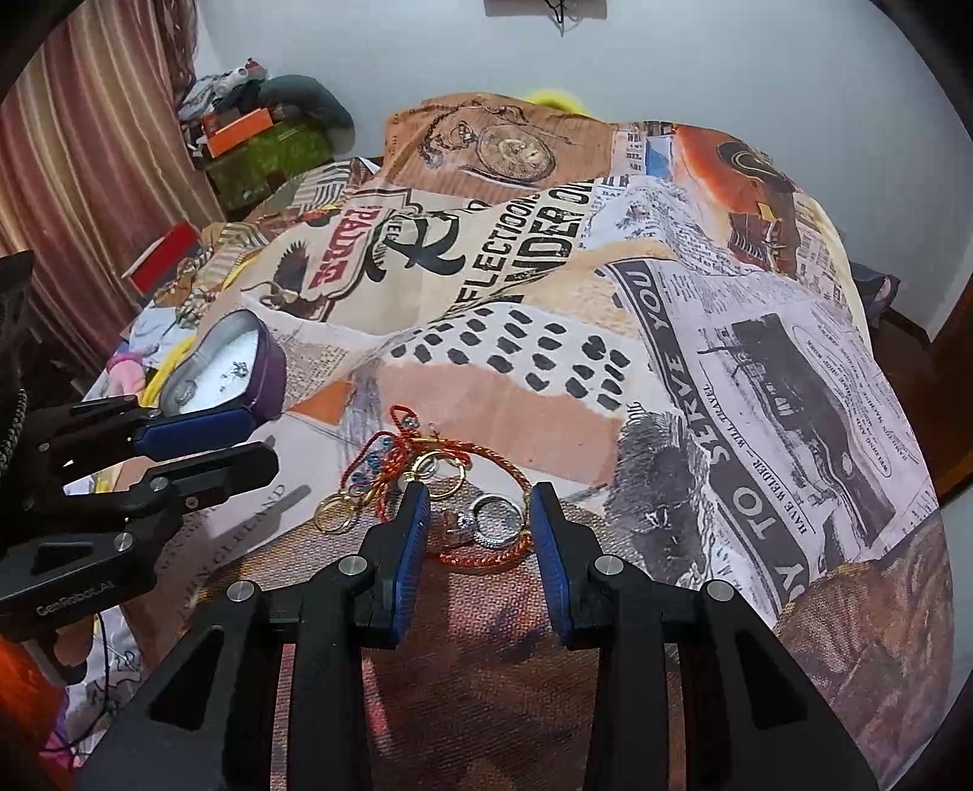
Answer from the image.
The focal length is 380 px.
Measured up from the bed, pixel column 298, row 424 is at 0.0 in.
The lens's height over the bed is 4.9 in.
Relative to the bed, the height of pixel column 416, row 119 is 2.2 in.
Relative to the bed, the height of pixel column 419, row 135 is 1.4 in.
